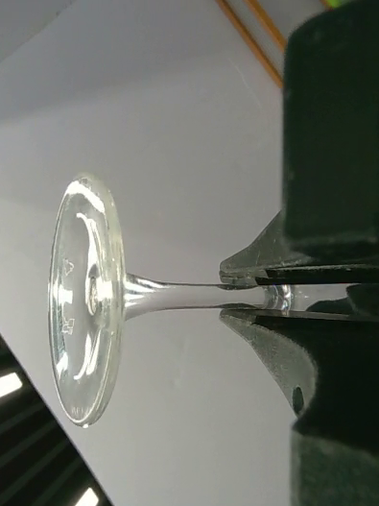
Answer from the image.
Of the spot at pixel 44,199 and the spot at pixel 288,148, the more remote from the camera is the spot at pixel 44,199.
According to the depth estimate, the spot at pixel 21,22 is 66.5 cm from the camera.
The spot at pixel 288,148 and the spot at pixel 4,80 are 80.6 cm apart.
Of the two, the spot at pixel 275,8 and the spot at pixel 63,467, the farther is the spot at pixel 63,467.
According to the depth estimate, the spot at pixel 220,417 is 62.3 cm from the camera.
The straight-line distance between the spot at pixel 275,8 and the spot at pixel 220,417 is 68.7 cm.
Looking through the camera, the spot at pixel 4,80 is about 69.5 cm away.
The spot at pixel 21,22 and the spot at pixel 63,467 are 242.5 cm apart.
